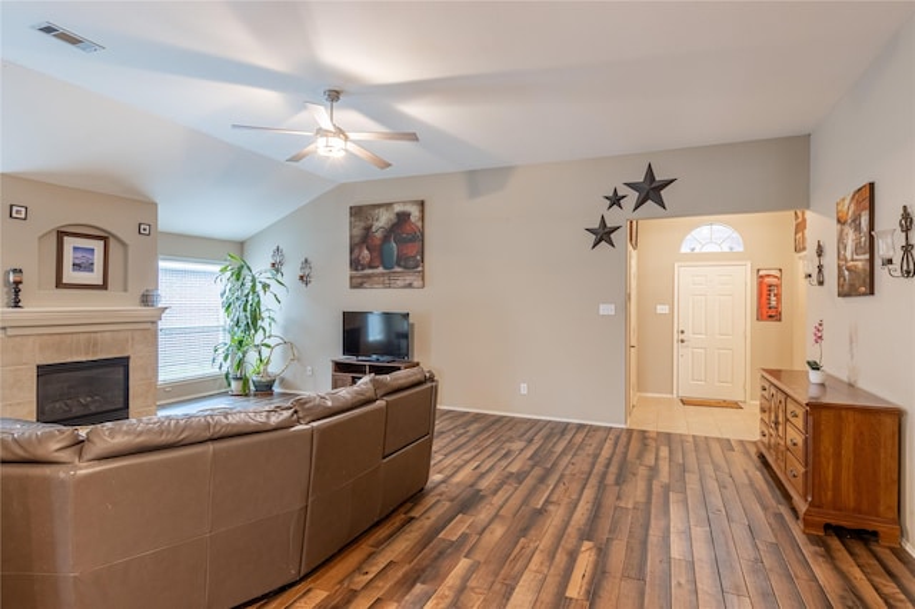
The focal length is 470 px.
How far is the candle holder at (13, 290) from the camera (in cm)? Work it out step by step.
Edges: (14, 267), (13, 308)
Physical span: about 37.9 cm
Span in pixels = sqrt((14 - 13)^2 + (308 - 267)^2) = 41 px
Distance from the camera = focal length * physical span / span in pixels = 470 * 37.9 / 41 = 434.5 cm
